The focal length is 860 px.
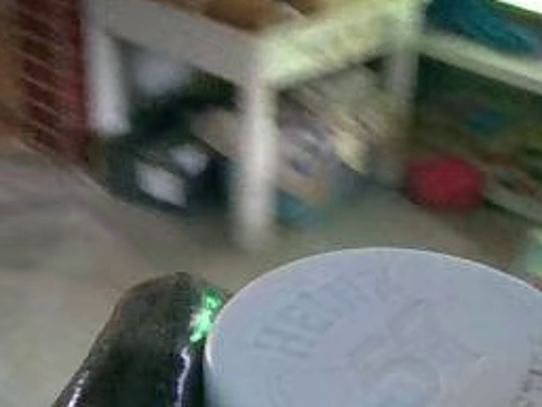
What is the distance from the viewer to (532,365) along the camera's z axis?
0.073 m

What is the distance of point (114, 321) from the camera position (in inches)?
3.14

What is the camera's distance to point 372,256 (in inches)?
3.53

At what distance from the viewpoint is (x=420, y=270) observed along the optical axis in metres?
0.088

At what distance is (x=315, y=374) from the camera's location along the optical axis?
72 millimetres

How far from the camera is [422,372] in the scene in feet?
0.237

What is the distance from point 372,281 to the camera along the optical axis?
86 millimetres

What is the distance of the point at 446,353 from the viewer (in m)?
0.075

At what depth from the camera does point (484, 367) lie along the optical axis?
73 mm
